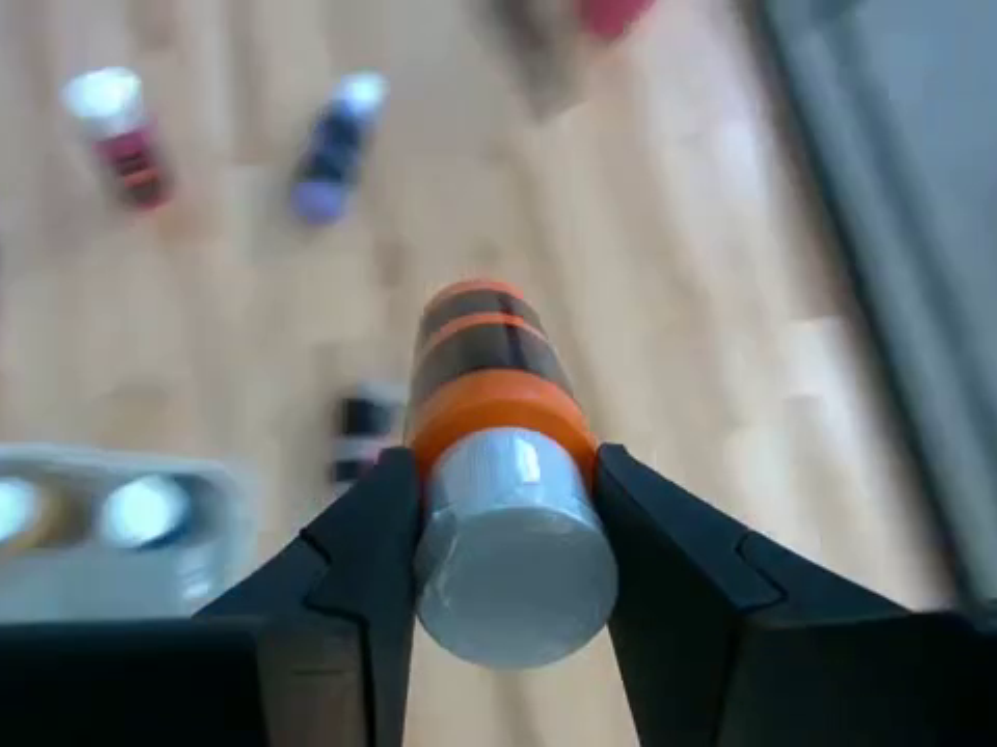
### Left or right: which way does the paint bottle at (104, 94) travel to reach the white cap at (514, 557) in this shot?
right

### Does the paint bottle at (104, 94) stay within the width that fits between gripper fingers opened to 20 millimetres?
no

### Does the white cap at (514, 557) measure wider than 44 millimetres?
no

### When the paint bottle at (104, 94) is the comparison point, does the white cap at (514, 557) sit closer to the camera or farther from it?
closer

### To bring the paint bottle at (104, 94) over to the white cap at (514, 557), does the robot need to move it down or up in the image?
down

